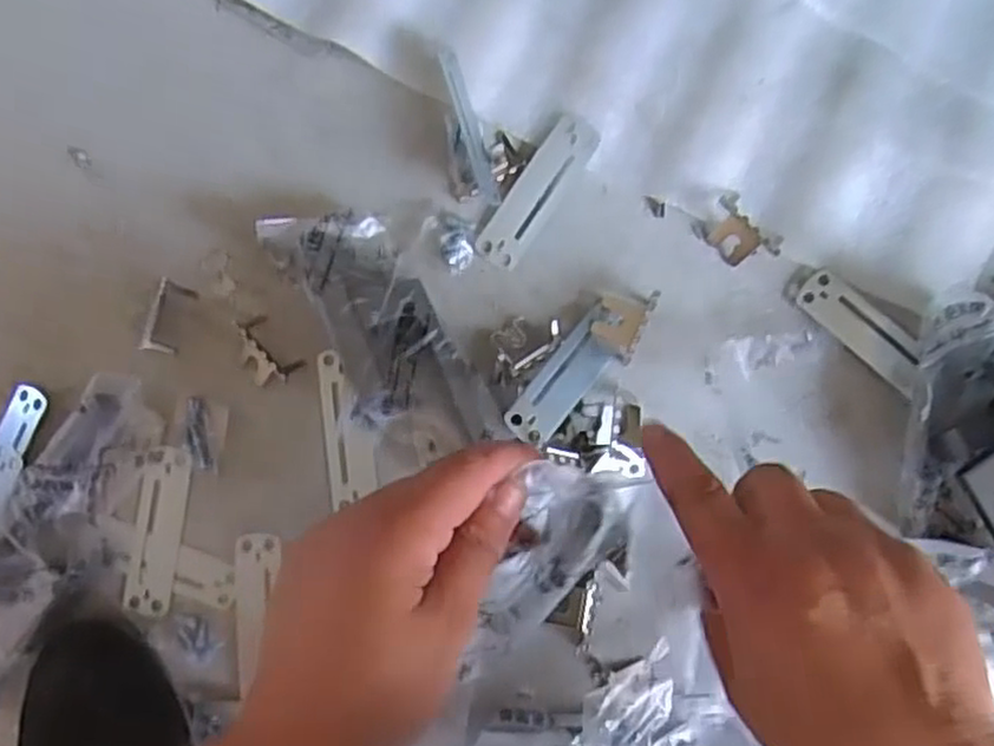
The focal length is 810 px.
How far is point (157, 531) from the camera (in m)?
0.466
